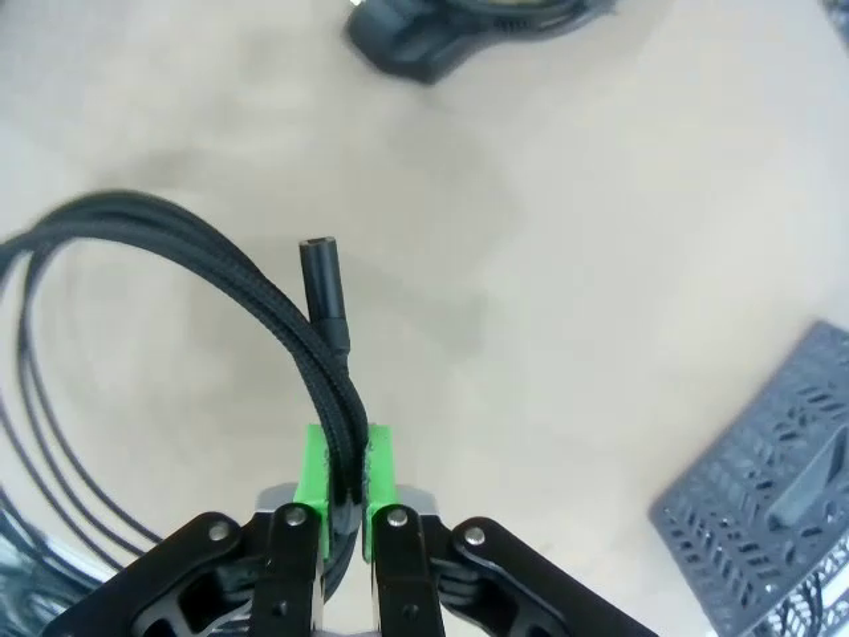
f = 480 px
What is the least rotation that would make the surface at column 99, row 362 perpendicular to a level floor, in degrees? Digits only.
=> 90
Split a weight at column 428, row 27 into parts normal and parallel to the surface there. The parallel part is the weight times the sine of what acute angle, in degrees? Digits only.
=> 15
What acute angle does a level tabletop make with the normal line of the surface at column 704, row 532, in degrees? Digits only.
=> 5
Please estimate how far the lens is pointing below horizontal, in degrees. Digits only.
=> 67
